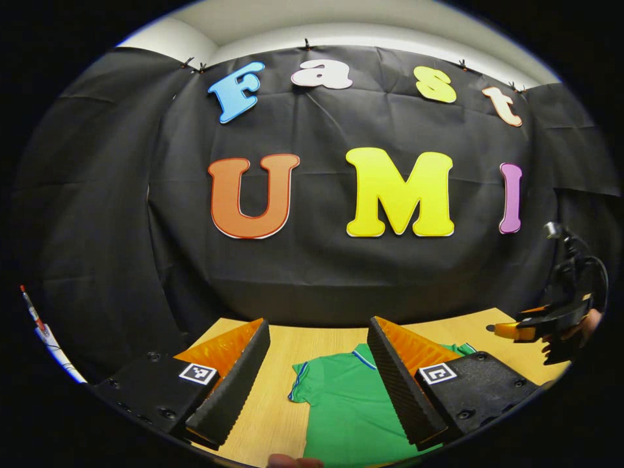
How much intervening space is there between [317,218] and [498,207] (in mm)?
641

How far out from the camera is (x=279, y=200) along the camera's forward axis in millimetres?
619

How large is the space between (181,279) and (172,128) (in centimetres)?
67.6

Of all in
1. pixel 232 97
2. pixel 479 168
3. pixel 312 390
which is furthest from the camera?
pixel 232 97

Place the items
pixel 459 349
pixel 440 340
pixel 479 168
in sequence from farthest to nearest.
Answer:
pixel 479 168 → pixel 440 340 → pixel 459 349

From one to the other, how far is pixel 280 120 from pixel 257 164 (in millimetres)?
204

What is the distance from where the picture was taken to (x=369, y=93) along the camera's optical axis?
0.562 m

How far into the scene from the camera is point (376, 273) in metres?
0.584

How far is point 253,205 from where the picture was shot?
0.632 m

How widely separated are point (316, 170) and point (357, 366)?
0.631m

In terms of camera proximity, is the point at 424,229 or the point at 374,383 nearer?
the point at 374,383

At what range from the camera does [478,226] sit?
52.4 cm

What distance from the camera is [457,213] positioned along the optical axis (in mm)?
536

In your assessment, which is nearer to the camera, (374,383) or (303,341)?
(374,383)

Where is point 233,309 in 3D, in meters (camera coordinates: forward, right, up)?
(0.660, -0.285, -0.304)

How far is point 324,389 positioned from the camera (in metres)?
0.329

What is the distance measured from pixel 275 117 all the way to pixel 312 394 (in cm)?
91.6

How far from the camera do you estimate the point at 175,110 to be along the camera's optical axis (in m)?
0.585

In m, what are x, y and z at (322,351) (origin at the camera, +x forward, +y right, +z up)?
(0.482, 0.023, -0.364)

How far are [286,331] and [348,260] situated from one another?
0.321 metres

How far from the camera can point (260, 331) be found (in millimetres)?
124

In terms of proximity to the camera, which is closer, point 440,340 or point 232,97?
point 440,340

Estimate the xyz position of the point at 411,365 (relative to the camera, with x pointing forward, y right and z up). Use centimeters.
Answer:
(7.4, 4.8, -7.4)
